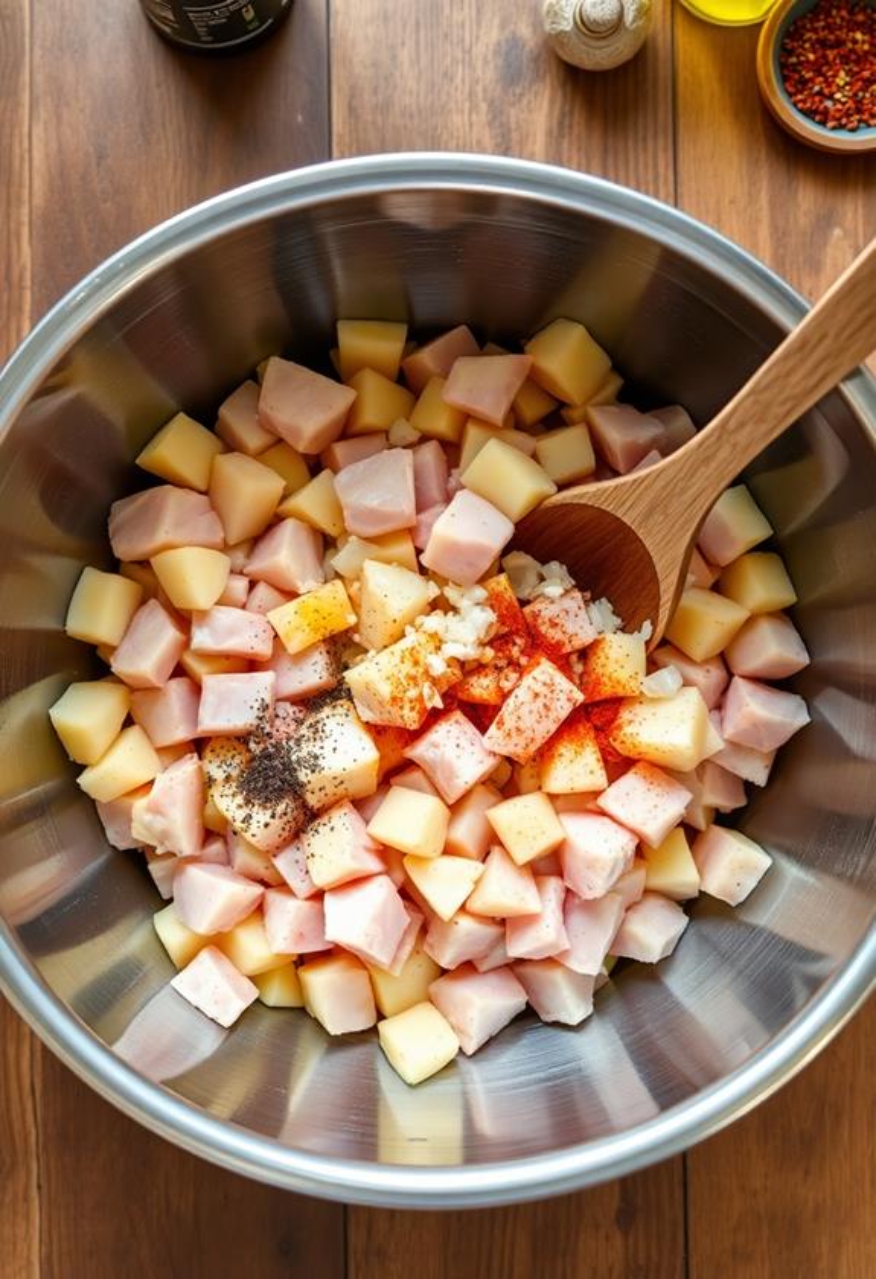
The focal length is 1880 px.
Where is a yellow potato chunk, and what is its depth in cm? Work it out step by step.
Location: (664, 730)
Edges: (611, 730), (707, 730)
Apparent size = 707 - 611 = 96 px
True size ~ 2.5 cm
Depth = focal length * true size / apparent size = 1880 * 2.5 / 96 = 49.0 cm
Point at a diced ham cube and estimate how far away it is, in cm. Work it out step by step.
Location: (163, 523)
Edges: (108, 529), (218, 518)
Apparent size = sqrt((218 - 108)**2 + (529 - 518)**2) = 111 px
True size ~ 3.0 cm
Depth = focal length * true size / apparent size = 1880 * 3.0 / 111 = 50.8 cm
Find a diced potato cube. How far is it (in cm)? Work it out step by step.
Location: (508, 480)
Edges: (473, 462), (549, 497)
Apparent size = sqrt((549 - 473)**2 + (497 - 462)**2) = 84 px
True size ~ 2.2 cm
Depth = focal length * true size / apparent size = 1880 * 2.2 / 84 = 49.2 cm
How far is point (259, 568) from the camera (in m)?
0.507
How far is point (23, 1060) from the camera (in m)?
0.514
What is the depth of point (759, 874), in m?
0.503
